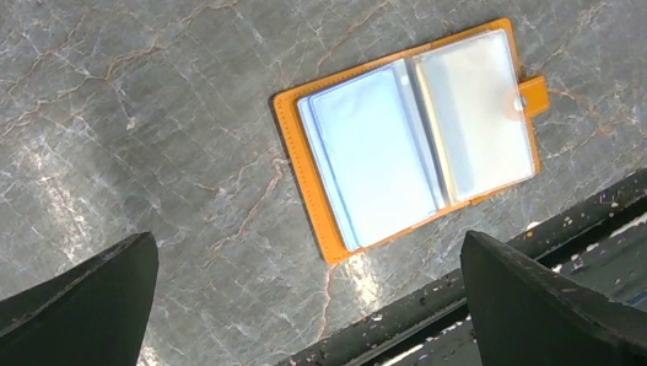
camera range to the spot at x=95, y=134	26 centimeters
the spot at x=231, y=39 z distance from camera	28 centimeters
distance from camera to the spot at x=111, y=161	27 centimeters
